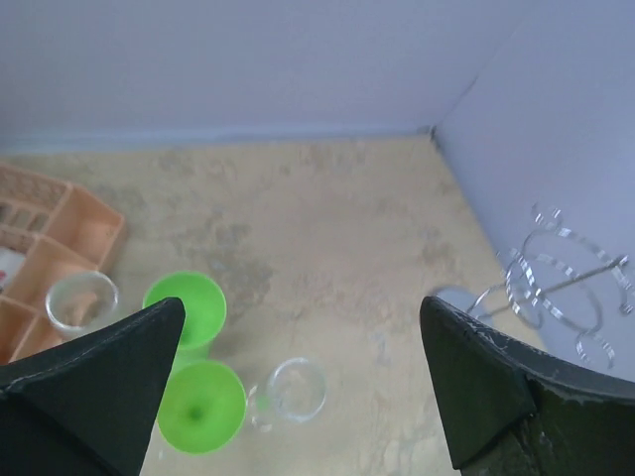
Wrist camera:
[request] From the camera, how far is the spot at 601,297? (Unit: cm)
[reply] Around 70.3 cm.
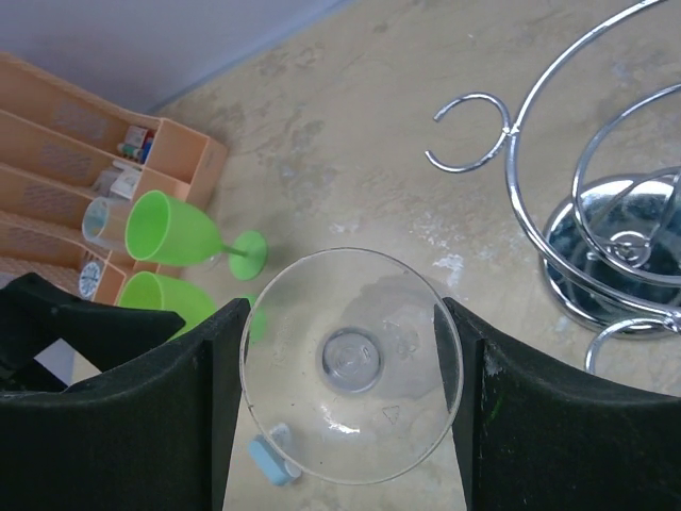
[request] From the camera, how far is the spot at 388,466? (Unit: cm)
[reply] Around 11.4 cm.
